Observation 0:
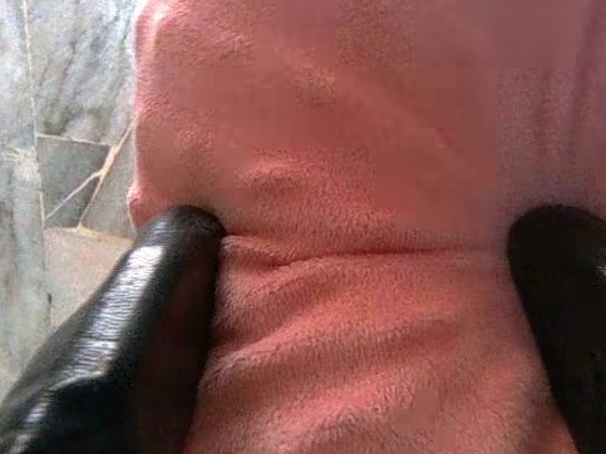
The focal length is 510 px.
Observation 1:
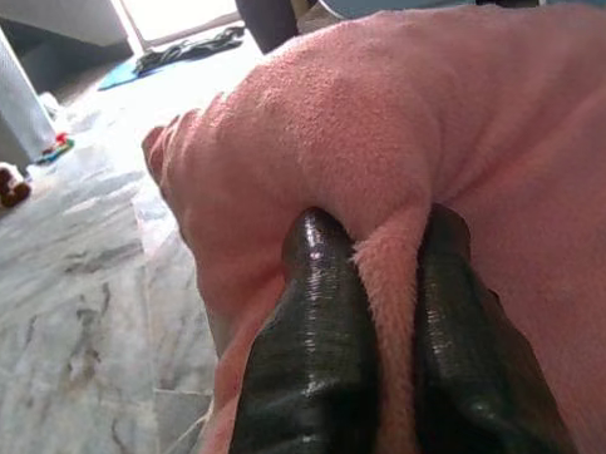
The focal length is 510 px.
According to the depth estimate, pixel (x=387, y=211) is 73 millimeters from the camera.
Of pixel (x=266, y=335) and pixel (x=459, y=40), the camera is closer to pixel (x=266, y=335).
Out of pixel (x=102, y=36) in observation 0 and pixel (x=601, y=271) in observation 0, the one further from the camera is pixel (x=102, y=36) in observation 0.
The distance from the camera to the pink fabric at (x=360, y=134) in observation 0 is 86 millimeters.
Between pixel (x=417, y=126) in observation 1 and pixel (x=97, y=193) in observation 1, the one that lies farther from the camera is pixel (x=97, y=193) in observation 1.
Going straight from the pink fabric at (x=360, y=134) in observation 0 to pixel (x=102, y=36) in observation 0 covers 638 millimeters.
